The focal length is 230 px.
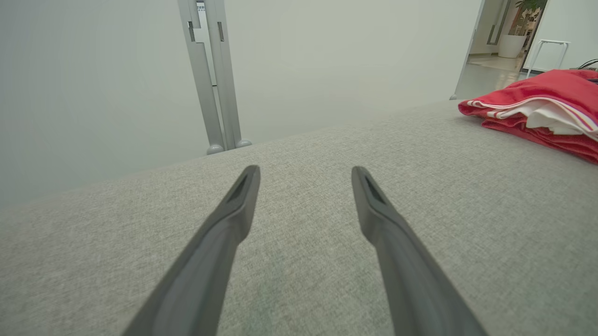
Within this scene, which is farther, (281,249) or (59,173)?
(59,173)

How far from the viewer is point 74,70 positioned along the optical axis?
38.0cm

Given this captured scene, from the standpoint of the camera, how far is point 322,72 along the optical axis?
607 mm

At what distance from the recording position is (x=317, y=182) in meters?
0.198

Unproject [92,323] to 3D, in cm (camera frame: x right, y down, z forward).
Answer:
(-9.6, 7.7, 9.9)

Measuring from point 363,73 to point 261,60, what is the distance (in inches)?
12.46

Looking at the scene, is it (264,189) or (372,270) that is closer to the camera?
(372,270)

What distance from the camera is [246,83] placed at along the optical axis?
528 millimetres

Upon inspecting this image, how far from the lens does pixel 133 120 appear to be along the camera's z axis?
1.501 ft

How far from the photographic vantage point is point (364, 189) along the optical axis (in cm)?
8.9

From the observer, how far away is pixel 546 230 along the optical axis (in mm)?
148

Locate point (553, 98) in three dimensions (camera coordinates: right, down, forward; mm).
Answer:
(306, -72, 260)

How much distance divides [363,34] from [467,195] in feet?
1.879

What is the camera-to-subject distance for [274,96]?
0.575 m

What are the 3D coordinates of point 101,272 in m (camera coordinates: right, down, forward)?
(-0.111, 0.064, 0.123)

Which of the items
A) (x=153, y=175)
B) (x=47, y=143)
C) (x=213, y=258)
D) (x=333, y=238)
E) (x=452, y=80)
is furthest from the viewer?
(x=452, y=80)

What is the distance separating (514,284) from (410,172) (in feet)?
0.356

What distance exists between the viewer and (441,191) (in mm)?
184

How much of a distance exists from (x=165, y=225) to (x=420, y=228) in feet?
0.565

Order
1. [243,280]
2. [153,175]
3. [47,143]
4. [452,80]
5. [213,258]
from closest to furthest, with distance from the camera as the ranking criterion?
[213,258]
[243,280]
[153,175]
[47,143]
[452,80]

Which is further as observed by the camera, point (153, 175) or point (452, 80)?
point (452, 80)

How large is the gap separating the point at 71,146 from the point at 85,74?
0.143 metres
